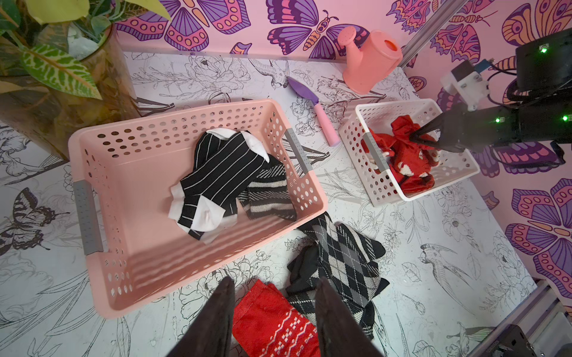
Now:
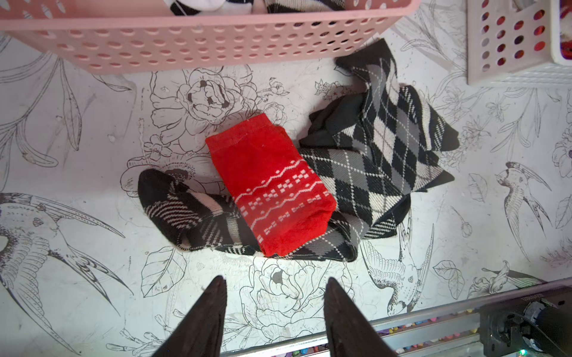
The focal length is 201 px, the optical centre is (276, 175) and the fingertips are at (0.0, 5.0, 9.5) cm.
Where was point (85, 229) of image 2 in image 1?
out of view
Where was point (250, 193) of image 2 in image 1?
[265, 352]
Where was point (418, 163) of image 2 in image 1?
[365, 278]
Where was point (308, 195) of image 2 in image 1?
[304, 336]
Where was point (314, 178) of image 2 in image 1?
[304, 321]
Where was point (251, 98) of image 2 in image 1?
[247, 269]
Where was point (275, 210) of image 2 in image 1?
out of view
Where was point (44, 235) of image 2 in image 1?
out of view
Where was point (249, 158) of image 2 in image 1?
[258, 322]
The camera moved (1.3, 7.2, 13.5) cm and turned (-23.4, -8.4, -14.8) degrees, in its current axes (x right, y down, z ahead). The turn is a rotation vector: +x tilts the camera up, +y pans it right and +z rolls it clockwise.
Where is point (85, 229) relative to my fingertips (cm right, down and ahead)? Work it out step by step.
Match in image 1: out of view, so can't triangulate
Estimated depth: about 18.9 cm
Right of the camera: about -18.0 cm
Down from the camera: about 4.8 cm
Offset = (right, down, depth) - fingertips = (-18.0, 4.8, 18.9) - (0.0, 5.0, 9.5) = (-18.0, -0.2, 9.4) cm
Between the fingers? no
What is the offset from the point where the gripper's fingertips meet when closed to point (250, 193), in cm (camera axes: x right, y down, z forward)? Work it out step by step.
Match in image 1: (265, 352)
Lens distortion: small, but non-square pixels can throw off triangulation
Estimated depth: about 17.9 cm
Right of the camera = (x - centre x) * depth / focal length = (250 - 276) * 17.9 / 201 = -2.3 cm
Down from the camera = (y - centre y) * depth / focal length = (193 - 175) * 17.9 / 201 = 1.6 cm
Offset = (right, down, depth) - fingertips = (-2.3, 1.6, 17.9) - (0.0, 5.0, 9.5) = (-2.3, -3.4, 8.4) cm
Between the fingers? no
